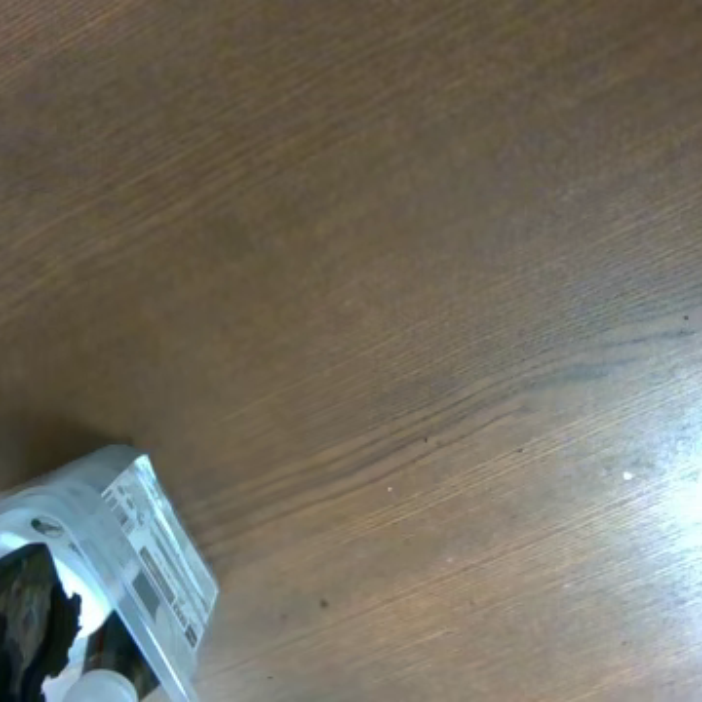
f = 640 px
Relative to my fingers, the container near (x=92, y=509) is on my left.
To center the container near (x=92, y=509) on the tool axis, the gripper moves 0.119 meters left and 0.107 meters down.
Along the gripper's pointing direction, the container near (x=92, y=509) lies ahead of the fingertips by 0.149 meters.
